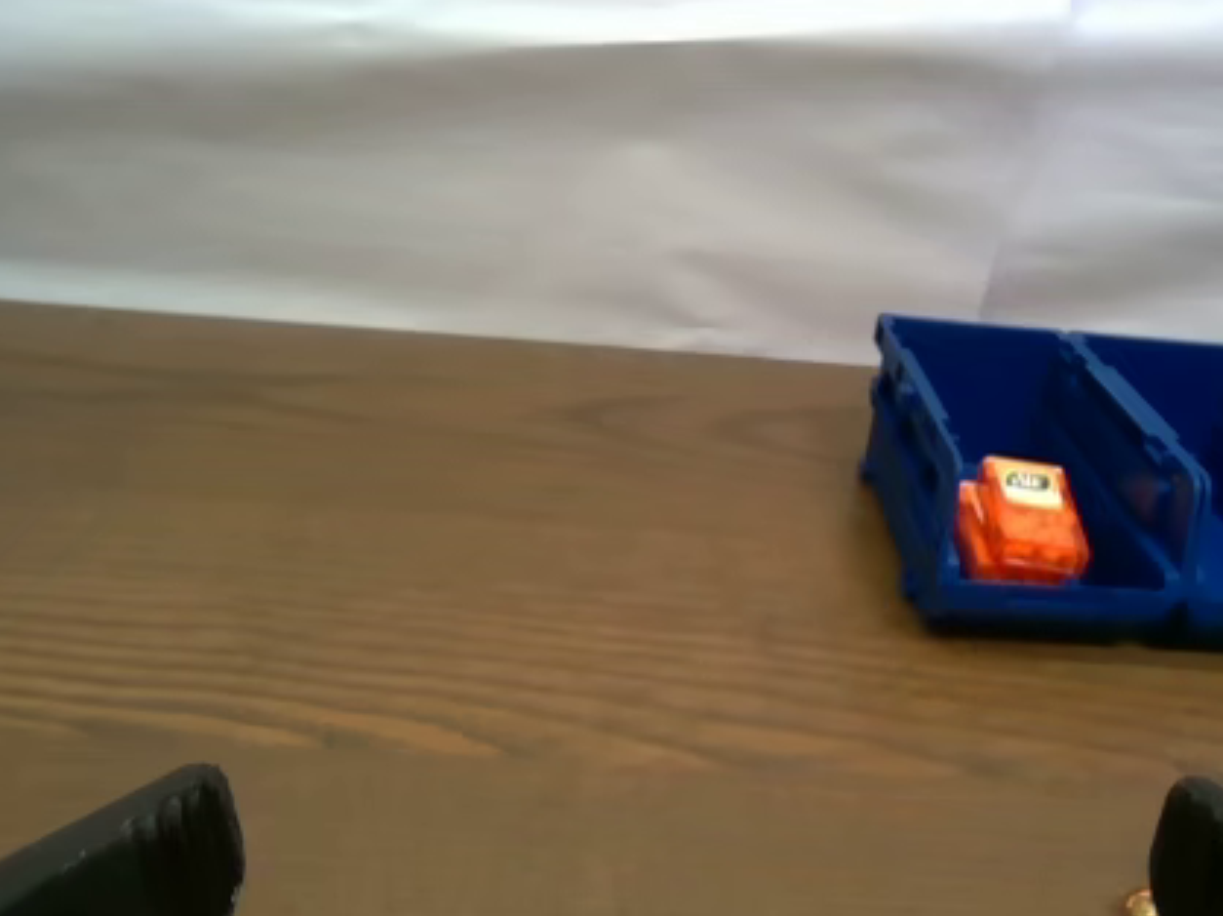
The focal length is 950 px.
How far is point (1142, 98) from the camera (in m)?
0.54
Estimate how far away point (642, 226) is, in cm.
57.7
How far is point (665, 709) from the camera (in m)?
0.35
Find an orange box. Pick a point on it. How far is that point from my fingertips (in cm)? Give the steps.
Where the fingertips would meet: pixel (677, 834), depth ≈ 9.6 cm
Orange box: pixel (1031, 534), depth ≈ 38.8 cm
Ahead = object depth - fingertip depth = 38.8 - 9.6 = 29.2 cm
Right of the fingertips ≈ 14.5 cm
Down from the fingertips ≈ -1.5 cm
Distance = √(ahead² + right² + down²) = √(29.2² + 14.5² + (-1.5)²) = 32.6 cm
